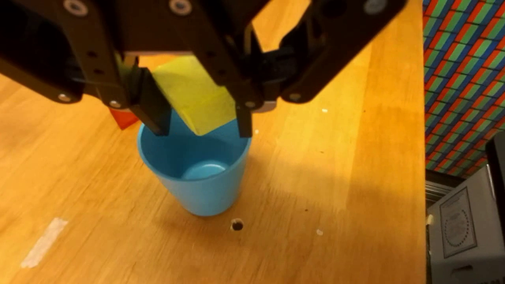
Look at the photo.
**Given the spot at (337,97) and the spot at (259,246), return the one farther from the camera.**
The spot at (337,97)

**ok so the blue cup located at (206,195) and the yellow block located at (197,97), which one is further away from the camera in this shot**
The blue cup

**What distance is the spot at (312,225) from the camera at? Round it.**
23 centimeters

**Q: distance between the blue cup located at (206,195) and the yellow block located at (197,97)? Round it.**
7 centimeters

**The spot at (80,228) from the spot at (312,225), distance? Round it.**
18 centimeters

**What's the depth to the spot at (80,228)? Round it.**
23 centimeters

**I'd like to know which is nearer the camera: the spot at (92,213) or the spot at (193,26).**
The spot at (193,26)

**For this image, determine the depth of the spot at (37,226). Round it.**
23 centimeters

